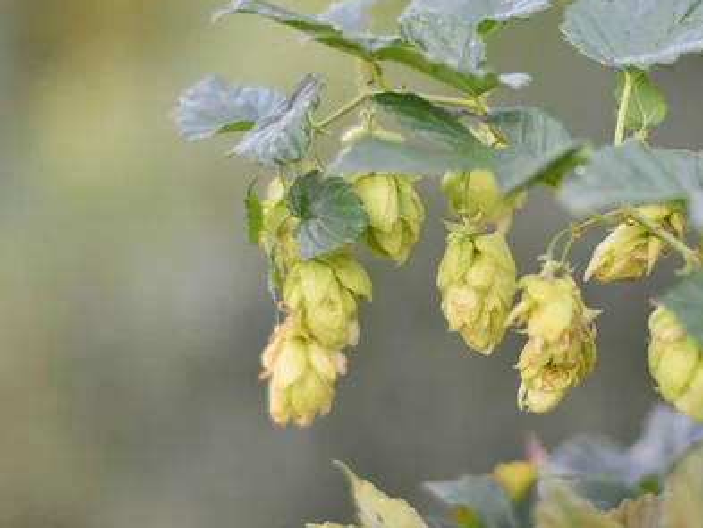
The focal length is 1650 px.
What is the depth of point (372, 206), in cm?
46.5
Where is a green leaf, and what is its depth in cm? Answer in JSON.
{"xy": [680, 6], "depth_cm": 46.8}
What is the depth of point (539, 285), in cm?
43.9
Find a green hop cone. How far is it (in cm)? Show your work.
Position in the image: (553, 340)
Endpoints: (550, 408), (555, 278)
Size in the image = √((555 - 550)² + (408 - 278)²) = 130 px
Actual size ≈ 3.5 cm
Depth = focal length · actual size / size in the image = 1650 · 3.5 / 130 = 44.4 cm
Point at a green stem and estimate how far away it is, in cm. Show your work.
Position in the image: (623, 108)
Endpoints: (618, 144), (628, 72)
Size in the image = √((628 - 618)² + (144 - 72)²) = 73 px
Actual size ≈ 2.0 cm
Depth = focal length · actual size / size in the image = 1650 · 2.0 / 73 = 45.2 cm
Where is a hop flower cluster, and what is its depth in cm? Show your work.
Position in the image: (313, 337)
Endpoints: (285, 423), (340, 251)
Size in the image = √((340 - 285)² + (423 - 251)²) = 181 px
Actual size ≈ 5.3 cm
Depth = focal length · actual size / size in the image = 1650 · 5.3 / 181 = 48.3 cm
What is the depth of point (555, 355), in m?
0.439
